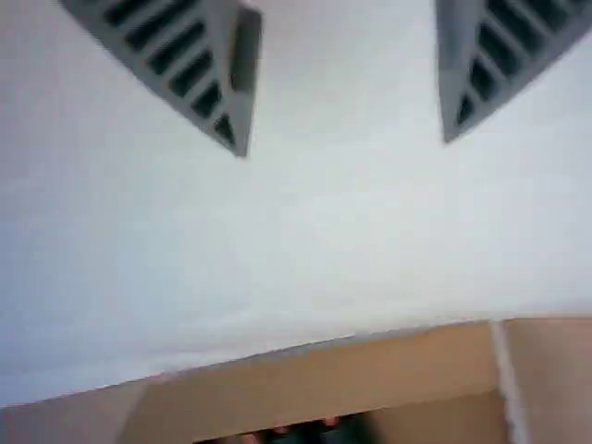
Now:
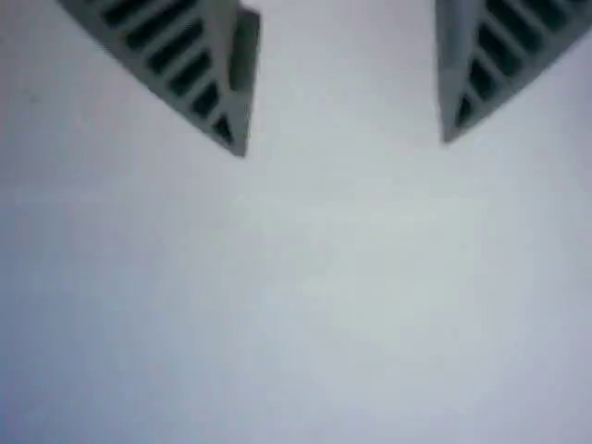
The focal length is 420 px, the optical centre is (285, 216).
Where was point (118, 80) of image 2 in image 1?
[78, 256]
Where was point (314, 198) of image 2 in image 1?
[224, 331]
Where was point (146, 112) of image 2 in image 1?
[101, 279]
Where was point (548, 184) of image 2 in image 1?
[376, 300]
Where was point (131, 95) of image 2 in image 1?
[89, 267]
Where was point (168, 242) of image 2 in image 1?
[125, 379]
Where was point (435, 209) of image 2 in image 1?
[304, 328]
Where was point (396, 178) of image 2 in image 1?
[279, 308]
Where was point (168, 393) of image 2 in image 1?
out of view
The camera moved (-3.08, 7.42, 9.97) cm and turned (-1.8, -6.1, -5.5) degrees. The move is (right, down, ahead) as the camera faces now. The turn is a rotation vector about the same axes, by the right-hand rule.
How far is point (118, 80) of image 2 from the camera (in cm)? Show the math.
Match in image 1: (78, 256)
Lens distortion: small
Without the rotation = (78, 256) rotated by (1.8, 6.1, 5.5) degrees = (129, 224)
Disparity in y = 224 - 80 = 144 px
Pixels from centre = 224 - 216 = 8 px
Depth = (focal length * move down - pixels from centre * move ahead) / disparity = (420 * 7.42 - 8 * 9.97) / 144 = (3116.4 - 79.76) / 144 = 3036.64 / 144 = 21.1 cm
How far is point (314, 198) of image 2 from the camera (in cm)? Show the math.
Match in image 1: (224, 331)
Lens distortion: small
Without the rotation = (224, 331) rotated by (1.8, 6.1, 5.5) degrees = (259, 312)
Disparity in y = 312 - 198 = 114 px
Pixels from centre = 312 - 216 = 96 px
Depth = (focal length * move down - pixels from centre * move ahead) / disparity = (420 * 7.42 - 96 * 9.97) / 114 = (3116.4 - 957.12) / 114 = 2159.28 / 114 = 18.9 cm
